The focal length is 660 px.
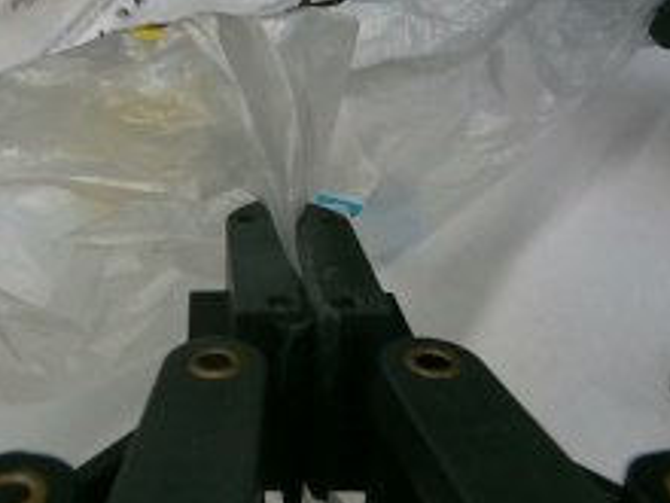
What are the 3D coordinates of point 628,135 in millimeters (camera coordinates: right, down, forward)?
(157, -64, 386)

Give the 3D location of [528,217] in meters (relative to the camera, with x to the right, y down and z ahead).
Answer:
(0.091, -0.017, 0.336)

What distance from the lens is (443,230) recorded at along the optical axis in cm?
32.8

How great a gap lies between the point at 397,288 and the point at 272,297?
21.8 centimetres

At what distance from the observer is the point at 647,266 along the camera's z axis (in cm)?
32.0

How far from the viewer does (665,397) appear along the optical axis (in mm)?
277

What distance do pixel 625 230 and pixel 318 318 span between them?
0.286 metres

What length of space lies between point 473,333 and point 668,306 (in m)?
0.085

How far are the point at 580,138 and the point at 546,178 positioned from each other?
0.042m

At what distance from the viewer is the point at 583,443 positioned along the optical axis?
10.29 inches

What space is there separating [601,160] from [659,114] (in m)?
0.061

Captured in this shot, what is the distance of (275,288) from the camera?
0.293 feet

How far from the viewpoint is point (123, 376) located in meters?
0.263

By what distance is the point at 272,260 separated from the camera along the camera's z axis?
0.322ft

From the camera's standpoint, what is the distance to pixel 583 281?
12.28 inches

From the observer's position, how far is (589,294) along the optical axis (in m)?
0.307

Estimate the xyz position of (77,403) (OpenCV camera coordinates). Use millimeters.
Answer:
(-102, 61, 253)
